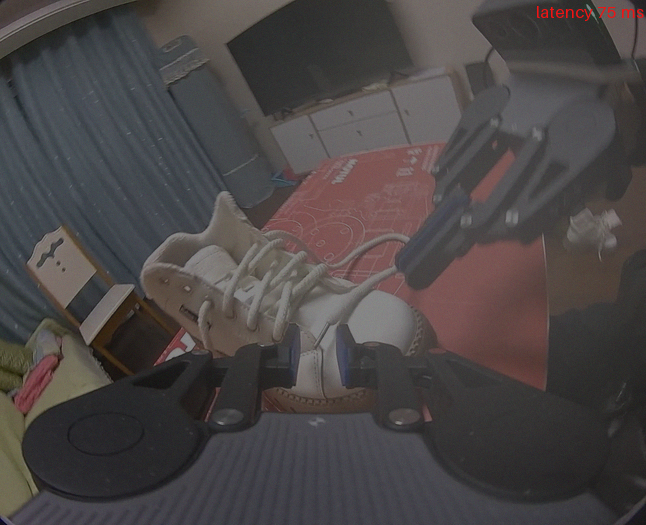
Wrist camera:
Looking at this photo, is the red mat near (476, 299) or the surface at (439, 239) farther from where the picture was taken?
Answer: red mat near (476, 299)
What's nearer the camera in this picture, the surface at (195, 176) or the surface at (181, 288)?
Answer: surface at (181, 288)
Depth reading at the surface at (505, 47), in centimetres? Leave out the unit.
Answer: 13.1
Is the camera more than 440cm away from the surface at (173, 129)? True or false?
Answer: false
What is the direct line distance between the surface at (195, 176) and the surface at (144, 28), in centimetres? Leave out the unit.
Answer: 165.4
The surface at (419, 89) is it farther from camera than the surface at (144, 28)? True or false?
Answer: false
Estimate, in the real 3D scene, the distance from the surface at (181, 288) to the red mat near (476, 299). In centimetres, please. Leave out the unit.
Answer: 22.8
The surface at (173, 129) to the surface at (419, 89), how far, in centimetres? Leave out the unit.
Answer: 201.3
